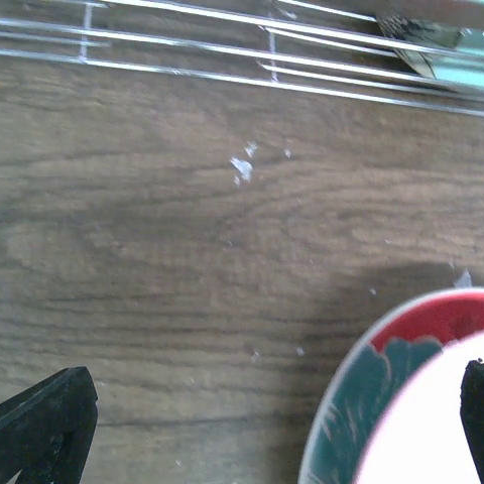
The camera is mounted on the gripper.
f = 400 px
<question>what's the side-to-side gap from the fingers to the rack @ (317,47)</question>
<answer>Should be 3.0 cm right.</answer>
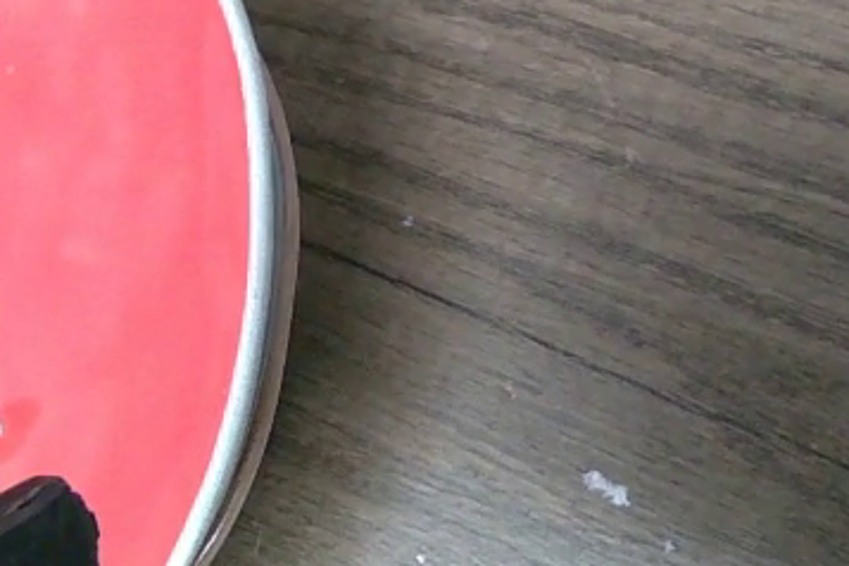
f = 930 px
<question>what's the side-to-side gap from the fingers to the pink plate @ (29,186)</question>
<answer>Should be 10.6 cm left.</answer>
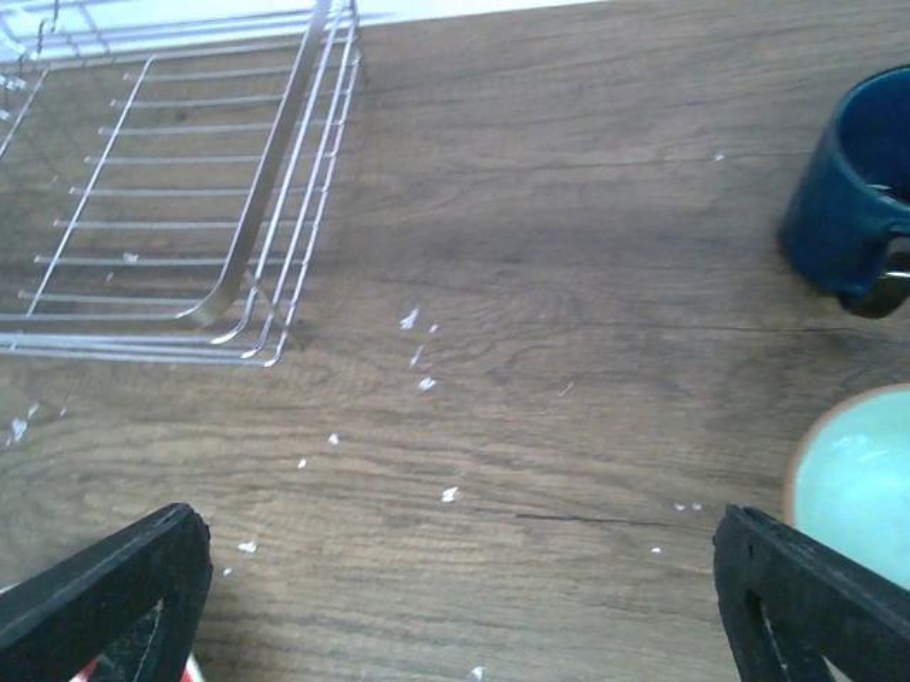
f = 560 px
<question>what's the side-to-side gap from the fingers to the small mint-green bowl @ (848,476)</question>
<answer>Should be 17.8 cm right.</answer>
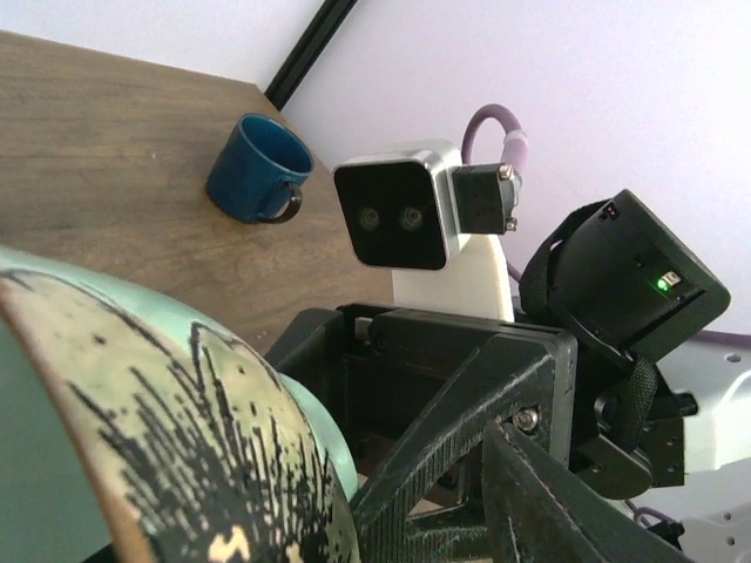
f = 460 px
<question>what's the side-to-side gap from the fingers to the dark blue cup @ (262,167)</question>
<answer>Should be 11.7 cm left.</answer>
